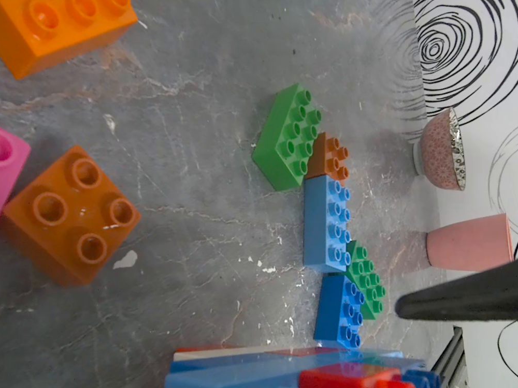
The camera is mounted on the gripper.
Input: Which one is farther, camera-wise: the blue brick seen at (328,214) or the green brick seen at (283,152)?
Output: the blue brick
Input: What length does the green brick seen at (283,152) have? Measure in millimetres.
Output: 66 mm
Input: Does a 85 mm opening suffice to grasp the green brick seen at (283,152) across its width? (Y/N)
Output: Y
